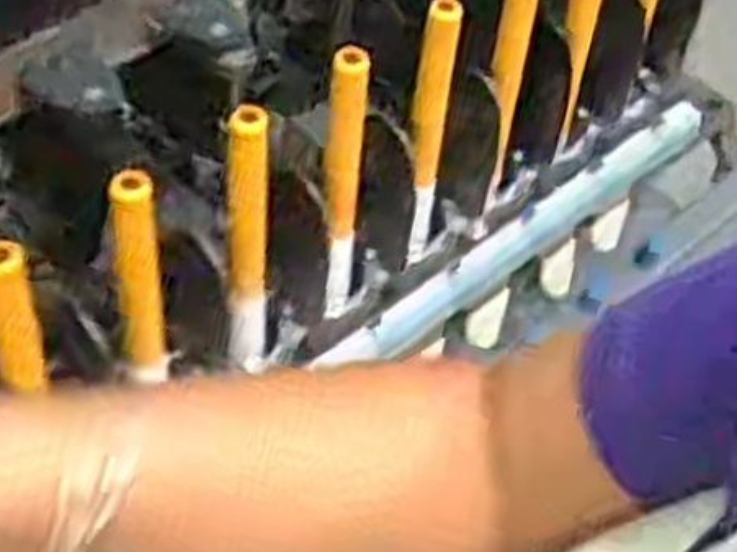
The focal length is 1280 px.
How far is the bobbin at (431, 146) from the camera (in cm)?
77.4
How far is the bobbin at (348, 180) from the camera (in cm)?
73.3
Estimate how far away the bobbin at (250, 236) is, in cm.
69.9
